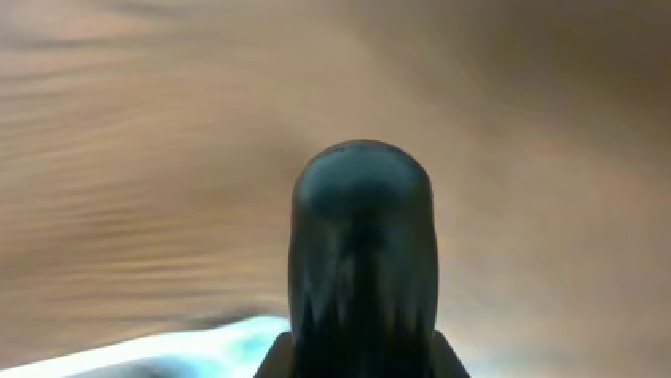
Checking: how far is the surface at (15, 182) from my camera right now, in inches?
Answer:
Approx. 12 inches.
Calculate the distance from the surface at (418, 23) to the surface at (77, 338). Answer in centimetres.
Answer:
Approx. 24 centimetres.
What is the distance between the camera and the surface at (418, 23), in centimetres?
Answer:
Approx. 24 centimetres.
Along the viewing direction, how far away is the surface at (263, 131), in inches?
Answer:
Approx. 10 inches.
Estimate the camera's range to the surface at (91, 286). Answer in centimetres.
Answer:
Approx. 28 centimetres.
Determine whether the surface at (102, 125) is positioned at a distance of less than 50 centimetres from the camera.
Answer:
Yep.
